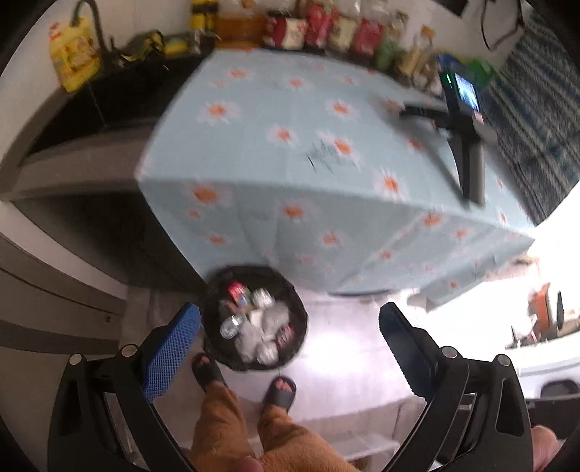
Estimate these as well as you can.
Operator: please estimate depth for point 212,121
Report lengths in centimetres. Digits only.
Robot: 24.4
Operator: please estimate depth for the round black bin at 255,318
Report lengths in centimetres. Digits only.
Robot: 53.3
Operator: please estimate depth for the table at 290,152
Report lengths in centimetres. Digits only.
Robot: 23.8
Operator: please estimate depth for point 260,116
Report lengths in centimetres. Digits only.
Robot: 25.9
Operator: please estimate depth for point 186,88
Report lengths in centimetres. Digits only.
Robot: 27.1
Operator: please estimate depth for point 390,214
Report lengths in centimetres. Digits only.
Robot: 26.5
